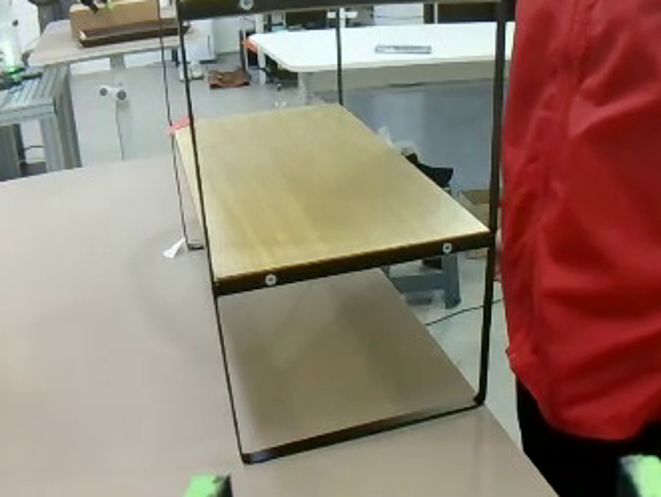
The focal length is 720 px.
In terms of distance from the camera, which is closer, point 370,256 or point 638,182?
point 370,256

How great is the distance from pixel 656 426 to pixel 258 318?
16.25 inches

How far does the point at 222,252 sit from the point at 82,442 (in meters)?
0.217

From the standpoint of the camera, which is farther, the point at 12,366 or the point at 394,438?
the point at 12,366

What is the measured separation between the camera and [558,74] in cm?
62.4

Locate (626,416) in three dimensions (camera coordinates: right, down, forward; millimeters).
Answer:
(271, 154, 612)

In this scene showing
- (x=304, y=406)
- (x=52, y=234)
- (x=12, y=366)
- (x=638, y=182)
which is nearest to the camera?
(x=638, y=182)

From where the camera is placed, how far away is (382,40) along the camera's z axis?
2206 millimetres

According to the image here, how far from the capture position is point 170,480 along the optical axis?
526 mm

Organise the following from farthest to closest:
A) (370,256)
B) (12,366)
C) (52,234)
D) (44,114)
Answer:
(44,114) > (52,234) > (12,366) > (370,256)

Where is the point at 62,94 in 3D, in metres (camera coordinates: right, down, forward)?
(-1.008, -0.576, 2.541)

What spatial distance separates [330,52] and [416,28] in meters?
0.480

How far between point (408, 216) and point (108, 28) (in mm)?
2254

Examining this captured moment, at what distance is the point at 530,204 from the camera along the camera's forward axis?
2.253 feet

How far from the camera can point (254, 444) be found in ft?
1.839

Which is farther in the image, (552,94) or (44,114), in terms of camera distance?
(44,114)

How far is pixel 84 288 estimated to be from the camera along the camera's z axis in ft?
2.645

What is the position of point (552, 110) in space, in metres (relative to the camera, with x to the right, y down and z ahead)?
(0.203, -0.129, 0.637)

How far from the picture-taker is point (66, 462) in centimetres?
54.6

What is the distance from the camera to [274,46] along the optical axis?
2.212 meters

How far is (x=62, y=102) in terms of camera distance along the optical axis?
99.34 inches

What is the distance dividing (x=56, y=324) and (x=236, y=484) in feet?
1.083

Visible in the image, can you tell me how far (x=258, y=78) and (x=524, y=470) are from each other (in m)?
5.941
